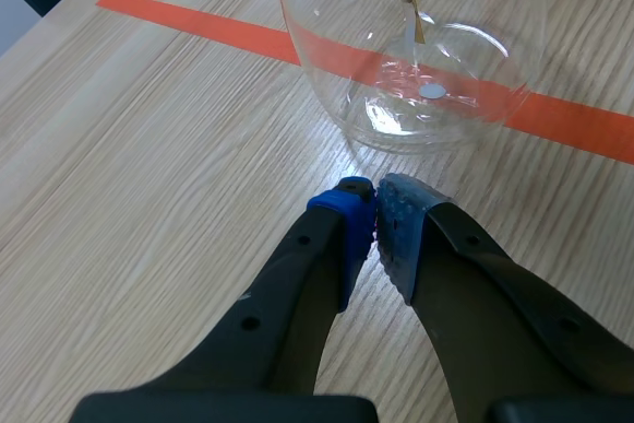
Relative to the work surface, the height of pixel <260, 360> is 9 cm.
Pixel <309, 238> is 7 cm above the work surface.
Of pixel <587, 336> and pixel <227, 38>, pixel <587, 336> is higher.
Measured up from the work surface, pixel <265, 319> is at 9 cm.
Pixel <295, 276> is 8 cm above the work surface.
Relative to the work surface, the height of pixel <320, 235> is 7 cm.
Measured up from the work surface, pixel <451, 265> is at 6 cm.
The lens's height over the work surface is 15 cm.
